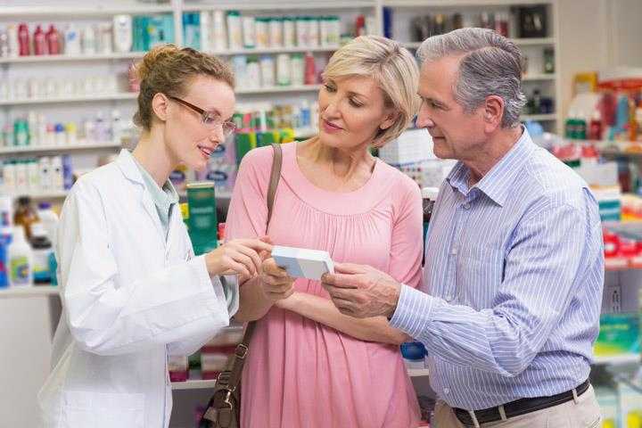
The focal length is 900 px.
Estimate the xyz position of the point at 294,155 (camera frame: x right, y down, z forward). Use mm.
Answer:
(-70, -155, 2395)

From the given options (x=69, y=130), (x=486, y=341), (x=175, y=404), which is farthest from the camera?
(x=69, y=130)

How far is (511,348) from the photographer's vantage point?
71.3 inches

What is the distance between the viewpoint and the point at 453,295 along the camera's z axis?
2.06 metres

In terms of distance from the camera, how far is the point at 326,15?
27.5ft

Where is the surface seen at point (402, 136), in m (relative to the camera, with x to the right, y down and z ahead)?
(0.31, -0.30, 3.45)

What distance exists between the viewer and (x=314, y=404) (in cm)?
233

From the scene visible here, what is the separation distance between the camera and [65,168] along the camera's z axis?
8.00 m

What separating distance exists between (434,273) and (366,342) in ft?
1.09

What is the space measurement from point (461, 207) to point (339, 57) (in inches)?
21.2

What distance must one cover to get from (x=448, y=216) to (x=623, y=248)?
1626mm

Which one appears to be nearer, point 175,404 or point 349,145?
point 349,145

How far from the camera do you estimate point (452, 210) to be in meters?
2.12

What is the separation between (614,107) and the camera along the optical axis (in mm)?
7410

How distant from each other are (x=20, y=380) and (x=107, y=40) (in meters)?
4.93

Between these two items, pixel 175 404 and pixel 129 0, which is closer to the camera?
pixel 175 404

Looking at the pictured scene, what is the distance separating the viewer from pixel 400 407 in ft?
7.80

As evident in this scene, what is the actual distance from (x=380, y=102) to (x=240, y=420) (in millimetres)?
922

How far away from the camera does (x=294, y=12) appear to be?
8.35 metres

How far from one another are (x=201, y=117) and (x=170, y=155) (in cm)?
12

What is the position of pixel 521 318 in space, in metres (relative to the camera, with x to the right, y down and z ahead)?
(0.40, 0.21, 1.82)

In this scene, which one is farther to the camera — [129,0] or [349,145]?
[129,0]

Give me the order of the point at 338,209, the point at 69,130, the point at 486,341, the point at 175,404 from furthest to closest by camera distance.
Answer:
the point at 69,130 > the point at 175,404 > the point at 338,209 > the point at 486,341
